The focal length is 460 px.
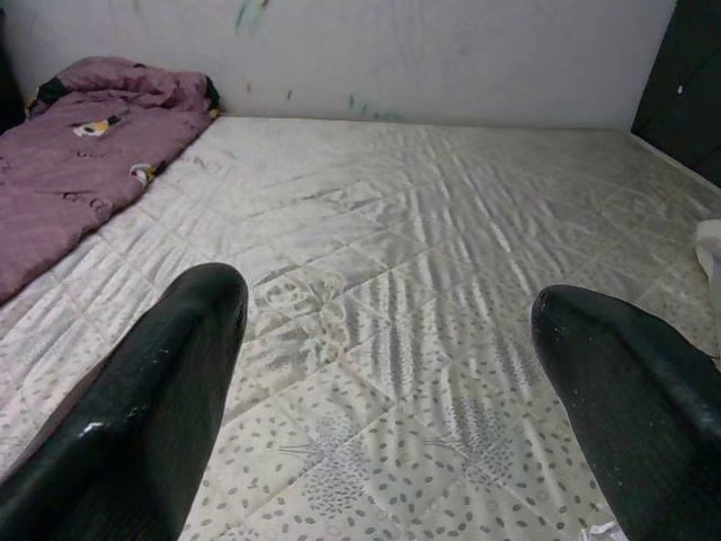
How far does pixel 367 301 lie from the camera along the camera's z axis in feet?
2.148

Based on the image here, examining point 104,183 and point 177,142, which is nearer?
point 104,183

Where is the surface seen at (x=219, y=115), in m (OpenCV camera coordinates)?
(-0.429, -0.460, 1.344)

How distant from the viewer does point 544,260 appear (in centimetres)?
76.8

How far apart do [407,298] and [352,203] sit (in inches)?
12.24

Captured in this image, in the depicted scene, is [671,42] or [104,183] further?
[671,42]

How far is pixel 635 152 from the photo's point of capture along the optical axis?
1231 millimetres

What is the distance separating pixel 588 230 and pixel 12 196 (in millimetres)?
1070

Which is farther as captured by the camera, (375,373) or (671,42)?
(671,42)

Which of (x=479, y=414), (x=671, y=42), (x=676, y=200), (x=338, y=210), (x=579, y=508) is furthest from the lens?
(x=671, y=42)

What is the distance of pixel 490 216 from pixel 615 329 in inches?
33.44

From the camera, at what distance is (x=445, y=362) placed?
0.561 m

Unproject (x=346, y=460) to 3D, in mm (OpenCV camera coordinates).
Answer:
(-18, 185, 446)

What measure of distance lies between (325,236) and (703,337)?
0.585m

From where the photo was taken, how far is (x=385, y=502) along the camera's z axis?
0.413m

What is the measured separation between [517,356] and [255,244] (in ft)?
1.482

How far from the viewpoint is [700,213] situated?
0.948 metres

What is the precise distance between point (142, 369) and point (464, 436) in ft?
1.510

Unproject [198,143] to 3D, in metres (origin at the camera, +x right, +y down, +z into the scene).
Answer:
(-0.423, -0.325, 1.162)

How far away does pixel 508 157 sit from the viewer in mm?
1170

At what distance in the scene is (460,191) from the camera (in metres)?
0.985

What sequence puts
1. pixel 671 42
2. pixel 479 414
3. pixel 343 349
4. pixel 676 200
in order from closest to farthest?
pixel 479 414 < pixel 343 349 < pixel 676 200 < pixel 671 42

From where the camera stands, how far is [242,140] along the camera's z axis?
1.188m
